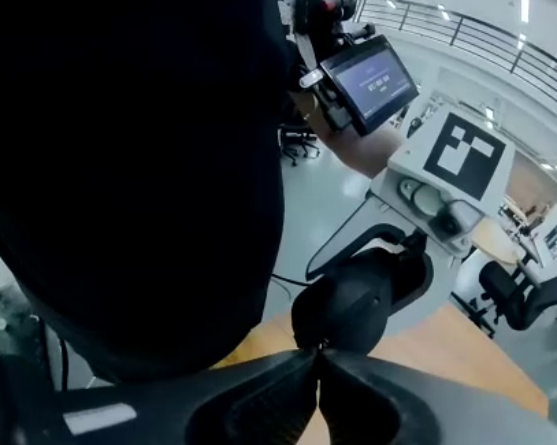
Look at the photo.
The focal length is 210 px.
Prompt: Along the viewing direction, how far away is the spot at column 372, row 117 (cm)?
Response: 19.2 centimeters

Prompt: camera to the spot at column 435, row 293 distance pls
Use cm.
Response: 13.0 centimeters

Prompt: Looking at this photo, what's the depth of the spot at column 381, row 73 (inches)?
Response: 7.4 inches

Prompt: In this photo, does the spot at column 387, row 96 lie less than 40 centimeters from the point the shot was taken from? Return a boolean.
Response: True

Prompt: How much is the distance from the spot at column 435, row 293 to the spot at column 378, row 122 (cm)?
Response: 18.0 centimeters

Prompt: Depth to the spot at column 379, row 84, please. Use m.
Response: 0.189 meters

